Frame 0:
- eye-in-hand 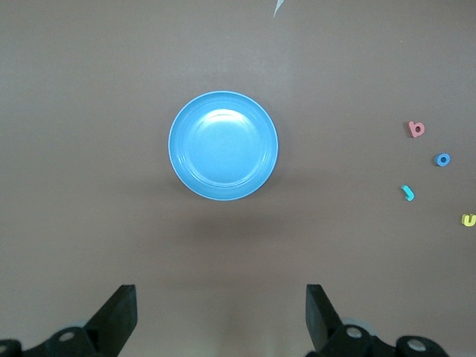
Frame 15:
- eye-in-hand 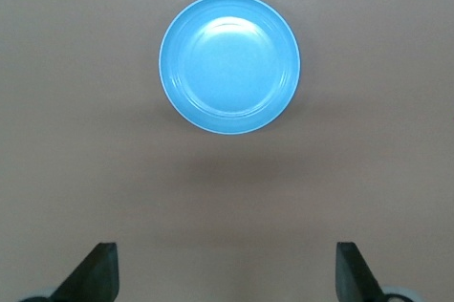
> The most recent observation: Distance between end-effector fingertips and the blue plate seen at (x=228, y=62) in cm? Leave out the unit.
39.5
